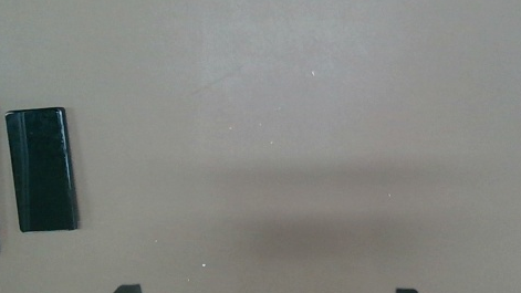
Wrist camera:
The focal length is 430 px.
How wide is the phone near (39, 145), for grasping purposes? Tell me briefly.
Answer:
7.5 cm, roughly.
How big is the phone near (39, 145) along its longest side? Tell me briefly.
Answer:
I'd guess 15.6 cm.
